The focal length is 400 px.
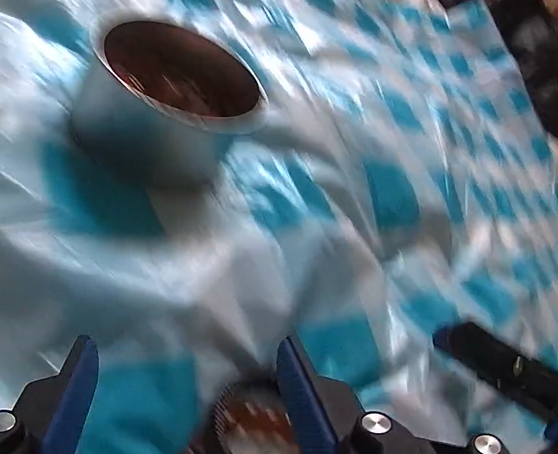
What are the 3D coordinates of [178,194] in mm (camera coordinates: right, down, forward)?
(-51, -17, 201)

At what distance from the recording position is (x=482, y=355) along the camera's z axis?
0.171 metres

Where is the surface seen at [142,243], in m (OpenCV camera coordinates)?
(-0.058, 0.007, 0.164)

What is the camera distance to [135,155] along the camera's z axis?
6.94 inches

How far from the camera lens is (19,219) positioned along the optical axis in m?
0.127

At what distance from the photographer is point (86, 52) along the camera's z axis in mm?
212

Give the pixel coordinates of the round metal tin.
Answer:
[168, 106]

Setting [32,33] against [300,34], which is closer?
[32,33]

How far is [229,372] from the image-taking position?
0.163 m

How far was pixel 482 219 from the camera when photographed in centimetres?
41.9

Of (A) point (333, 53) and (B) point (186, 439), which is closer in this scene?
(B) point (186, 439)

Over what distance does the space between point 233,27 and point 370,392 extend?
31.3cm

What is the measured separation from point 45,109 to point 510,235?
0.529 metres

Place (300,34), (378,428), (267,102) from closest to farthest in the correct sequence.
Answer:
(378,428), (267,102), (300,34)

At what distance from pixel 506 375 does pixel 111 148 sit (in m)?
0.219

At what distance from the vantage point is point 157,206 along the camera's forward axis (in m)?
0.187

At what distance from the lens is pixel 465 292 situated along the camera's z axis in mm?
328

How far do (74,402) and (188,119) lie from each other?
0.406 ft
